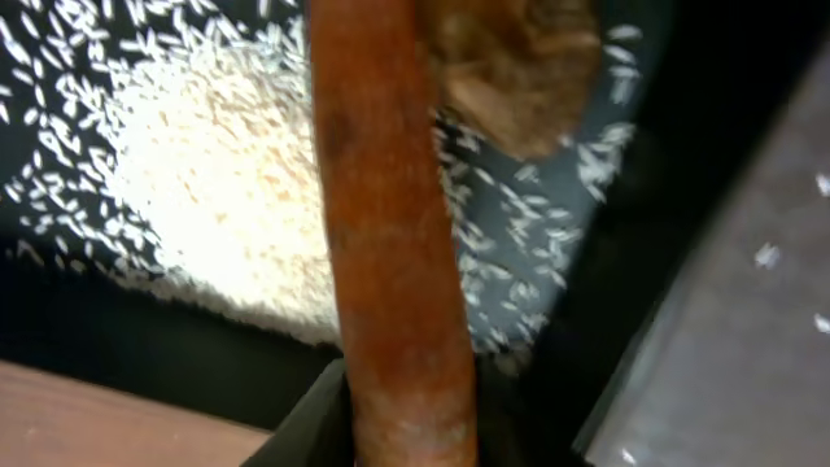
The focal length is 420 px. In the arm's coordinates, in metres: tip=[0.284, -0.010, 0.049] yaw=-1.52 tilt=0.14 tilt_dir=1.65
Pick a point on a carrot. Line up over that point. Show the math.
Carrot: at (388, 247)
Where the gripper would land: (440, 256)
Error right in the image ~ -0.004 m
Error up in the image ~ 0.037 m
Image right, in the arm's axes = (cos(yaw), sin(yaw)) = (cos(-1.52), sin(-1.52)) = (0.051, -0.999)
Image up, in the arm's axes = (-sin(yaw), cos(yaw)) = (0.999, 0.051)
Move = error right * image right + error up * image up = -0.004 * (0.051, -0.999) + 0.037 * (0.999, 0.051) = (0.037, 0.006) m
New position = tip + move = (0.284, -0.010) + (0.037, 0.006) = (0.321, -0.004) m
Distance to move = sqrt(0.037**2 + 0.006**2) = 0.037 m
Already lined up (within 0.02 m)? 0.037 >= 0.02, so no
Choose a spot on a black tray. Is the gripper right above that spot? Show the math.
Black tray: at (117, 323)
Where the gripper would land: (440, 256)
Error right in the image ~ -0.133 m
Error up in the image ~ -0.039 m
Image right, in the arm's axes = (cos(yaw), sin(yaw)) = (cos(-1.52), sin(-1.52)) = (0.051, -0.999)
Image up, in the arm's axes = (-sin(yaw), cos(yaw)) = (0.999, 0.051)
Move = error right * image right + error up * image up = -0.133 * (0.051, -0.999) + (-0.039) * (0.999, 0.051) = (-0.046, 0.131) m
New position = tip + move = (0.284, -0.010) + (-0.046, 0.131) = (0.238, 0.121) m
Distance to move = sqrt((-0.046)**2 + 0.131**2) = 0.139 m
Lined up (within 0.02 m)? 0.139 >= 0.02, so no
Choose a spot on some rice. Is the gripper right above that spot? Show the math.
Rice: at (195, 195)
Where the gripper would land: (440, 256)
Error right in the image ~ -0.089 m
Error up in the image ~ 0.018 m
Image right, in the arm's axes = (cos(yaw), sin(yaw)) = (cos(-1.52), sin(-1.52)) = (0.051, -0.999)
Image up, in the arm's axes = (-sin(yaw), cos(yaw)) = (0.999, 0.051)
Move = error right * image right + error up * image up = -0.089 * (0.051, -0.999) + 0.018 * (0.999, 0.051) = (0.013, 0.090) m
New position = tip + move = (0.284, -0.010) + (0.013, 0.090) = (0.297, 0.080) m
Distance to move = sqrt(0.013**2 + 0.090**2) = 0.091 m
Lined up (within 0.02 m)? 0.091 >= 0.02, so no
